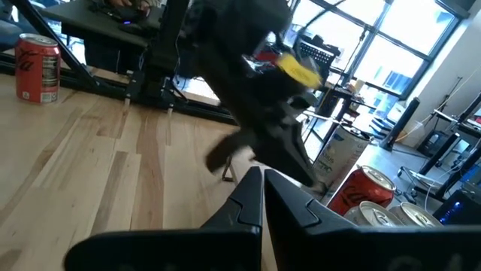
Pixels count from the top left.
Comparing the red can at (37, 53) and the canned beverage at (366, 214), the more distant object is the red can.
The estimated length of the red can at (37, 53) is 0.128 meters.
